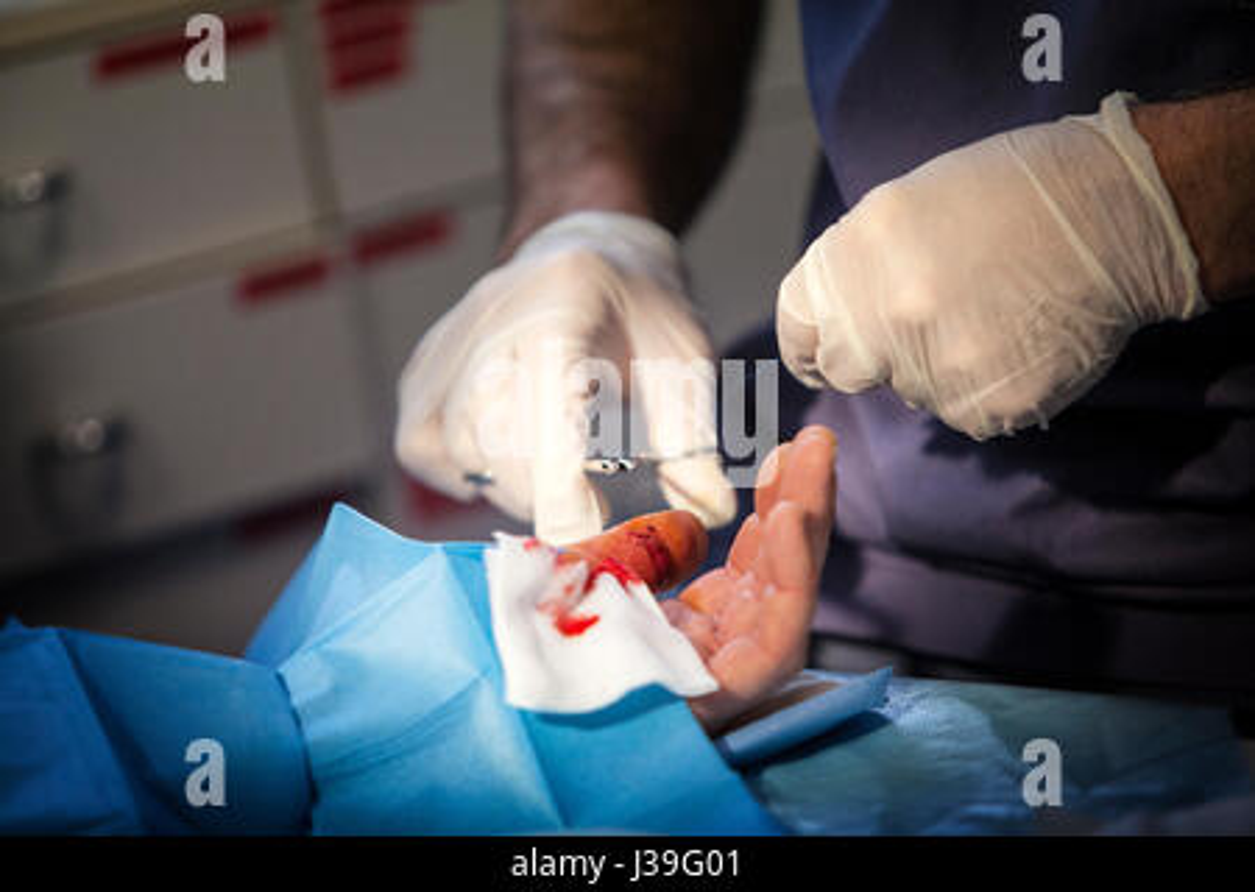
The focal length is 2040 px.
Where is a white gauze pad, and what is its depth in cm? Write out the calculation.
Location: (581, 634)
Edges: (489, 586), (709, 692)
Span in pixels = sqrt((709 - 489)^2 + (692 - 586)^2) = 244 px
Real span ≈ 8.9 cm
Distance = focal length * real span / span in pixels = 2040 * 8.9 / 244 = 74.4 cm
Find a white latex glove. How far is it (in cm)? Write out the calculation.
Location: (994, 274)
Edges: (782, 352), (1172, 207)
Span in pixels = sqrt((1172 - 782)^2 + (352 - 207)^2) = 416 px
Real span ≈ 16.0 cm
Distance = focal length * real span / span in pixels = 2040 * 16.0 / 416 = 78.5 cm
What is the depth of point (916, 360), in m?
0.798
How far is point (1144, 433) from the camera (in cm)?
84.4
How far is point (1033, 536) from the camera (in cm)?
86.8
